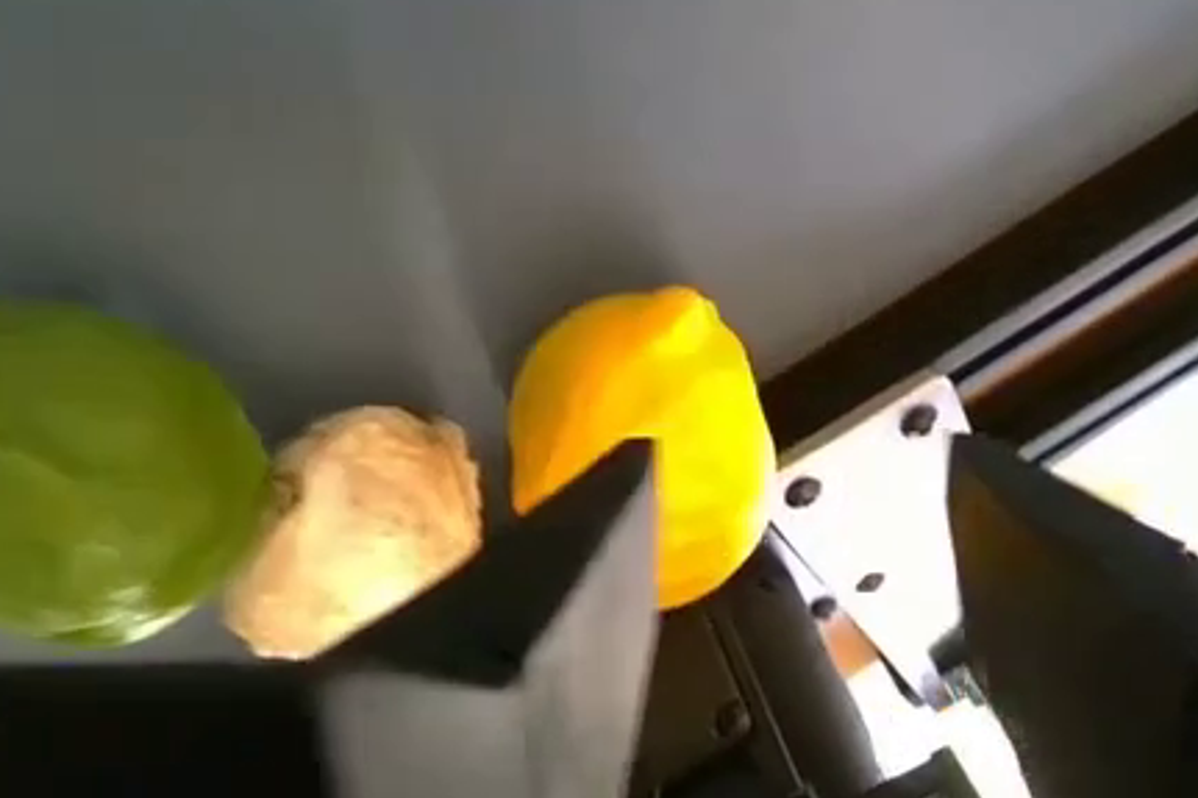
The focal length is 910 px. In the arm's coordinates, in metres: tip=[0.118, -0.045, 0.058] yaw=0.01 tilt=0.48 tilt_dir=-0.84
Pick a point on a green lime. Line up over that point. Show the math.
Green lime: at (48, 465)
Spot straight below the gripper: (646, 184)
Offset right in the image: about -0.091 m
Offset up in the image: about -0.005 m
Image right, in the arm's axes = (cos(yaw), sin(yaw)) = (cos(0.01), sin(0.01)) = (1.000, 0.010)
Image up, in the arm's axes = (-sin(yaw), cos(yaw)) = (-0.010, 1.000)
Move = offset right * image right + offset up * image up = -0.091 * (1.000, 0.010) + (-0.005) * (-0.010, 1.000) = (-0.091, -0.006) m
New position = tip + move = (0.118, -0.045) + (-0.091, -0.006) = (0.027, -0.051) m
Distance to move = sqrt((-0.091)^2 + (-0.006)^2) = 0.091 m
Lined up before moving (within 0.02 m)? 0.091 >= 0.02, so no
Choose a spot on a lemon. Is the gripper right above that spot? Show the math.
Lemon: at (637, 368)
Spot straight below the gripper: (646, 184)
Offset right in the image: about -0.011 m
Offset up in the image: about -0.015 m
Image right, in the arm's axes = (cos(yaw), sin(yaw)) = (cos(0.01), sin(0.01)) = (1.000, 0.010)
Image up, in the arm's axes = (-sin(yaw), cos(yaw)) = (-0.010, 1.000)
Move = offset right * image right + offset up * image up = -0.011 * (1.000, 0.010) + (-0.015) * (-0.010, 1.000) = (-0.011, -0.015) m
New position = tip + move = (0.118, -0.045) + (-0.011, -0.015) = (0.107, -0.060) m
Distance to move = sqrt((-0.011)^2 + (-0.015)^2) = 0.019 m
Lined up (within 0.02 m)? 0.019 < 0.02, so yes
